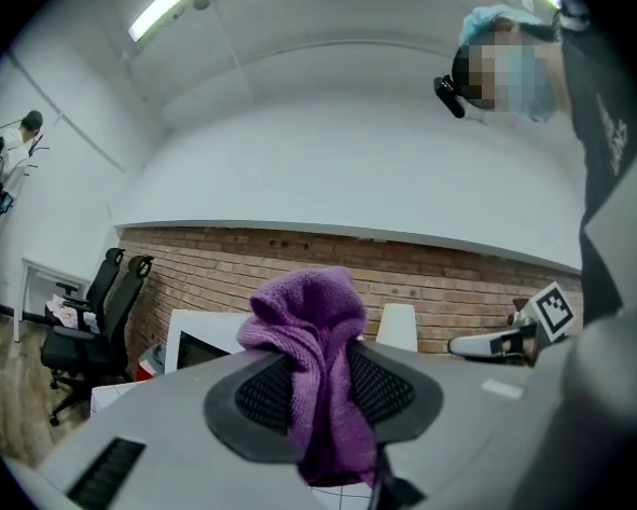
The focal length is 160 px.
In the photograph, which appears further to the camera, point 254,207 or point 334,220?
point 254,207

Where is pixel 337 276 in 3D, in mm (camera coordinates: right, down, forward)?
(13, 15, 109)

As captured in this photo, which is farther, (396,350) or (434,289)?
(434,289)

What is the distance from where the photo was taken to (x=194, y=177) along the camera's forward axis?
1033 mm

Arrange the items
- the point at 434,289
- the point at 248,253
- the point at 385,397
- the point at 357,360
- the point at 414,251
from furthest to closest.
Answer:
1. the point at 248,253
2. the point at 414,251
3. the point at 434,289
4. the point at 357,360
5. the point at 385,397

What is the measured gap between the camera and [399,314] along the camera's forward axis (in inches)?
20.67

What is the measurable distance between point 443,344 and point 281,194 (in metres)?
1.056

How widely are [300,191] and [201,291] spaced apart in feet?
2.660

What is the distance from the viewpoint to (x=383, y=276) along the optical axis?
722 millimetres

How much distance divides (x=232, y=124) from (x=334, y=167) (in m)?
1.314

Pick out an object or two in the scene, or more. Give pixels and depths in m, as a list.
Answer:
- cloth (317, 343): 0.092 m
- microwave (198, 347): 0.246 m

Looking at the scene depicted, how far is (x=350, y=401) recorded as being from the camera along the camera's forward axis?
0.088m

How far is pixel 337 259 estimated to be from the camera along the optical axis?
2.569 feet

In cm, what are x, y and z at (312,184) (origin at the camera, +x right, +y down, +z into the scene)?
(-3.2, -35.5, 79.0)

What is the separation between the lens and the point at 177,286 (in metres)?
0.875

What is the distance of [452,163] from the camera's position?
73.4 cm

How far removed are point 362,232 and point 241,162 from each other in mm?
926

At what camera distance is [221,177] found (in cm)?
95.0
